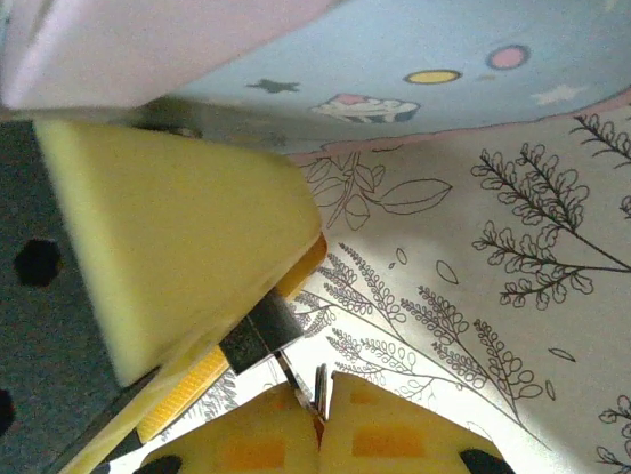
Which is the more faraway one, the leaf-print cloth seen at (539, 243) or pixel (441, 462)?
the leaf-print cloth seen at (539, 243)
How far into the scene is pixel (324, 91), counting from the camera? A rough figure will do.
6 cm
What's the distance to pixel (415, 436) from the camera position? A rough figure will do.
7 cm
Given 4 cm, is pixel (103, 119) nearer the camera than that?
no
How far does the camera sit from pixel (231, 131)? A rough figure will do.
8 cm
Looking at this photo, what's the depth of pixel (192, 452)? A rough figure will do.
6 cm
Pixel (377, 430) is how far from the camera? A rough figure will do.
7 cm
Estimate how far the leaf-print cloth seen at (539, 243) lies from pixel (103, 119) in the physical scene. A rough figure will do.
8 cm
